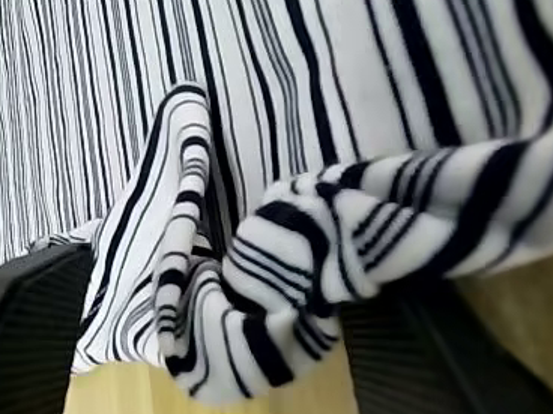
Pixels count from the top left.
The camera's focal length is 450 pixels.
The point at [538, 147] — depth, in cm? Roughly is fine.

8

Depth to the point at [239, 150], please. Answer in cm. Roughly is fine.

12

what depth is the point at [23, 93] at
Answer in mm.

265

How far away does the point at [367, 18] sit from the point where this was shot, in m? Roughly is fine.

0.10

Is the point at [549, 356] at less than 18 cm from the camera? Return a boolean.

True

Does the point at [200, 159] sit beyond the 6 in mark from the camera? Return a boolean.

False

